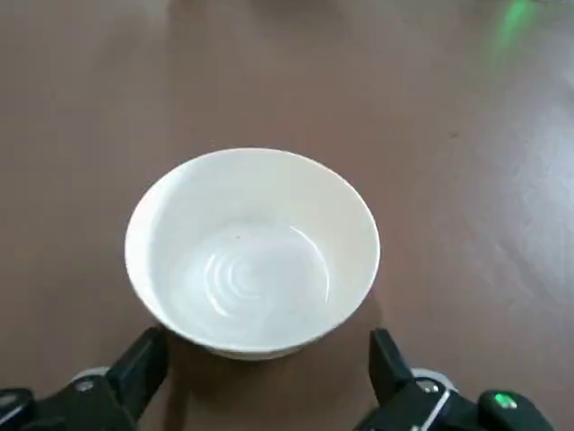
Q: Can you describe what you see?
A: I see an empty white bowl on a brown, slightly shiny surface, with my two black gripper fingers at the bottom of the view and a green reflection near the top right.
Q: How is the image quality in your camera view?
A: The image is a little soft but clear enough to see, with some glare on the right side.
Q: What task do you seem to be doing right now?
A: I seem to be reaching toward a white bowl with my gripper open, perhaps to pick it up or place something in it.
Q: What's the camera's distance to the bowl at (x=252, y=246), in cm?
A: 19.6 cm
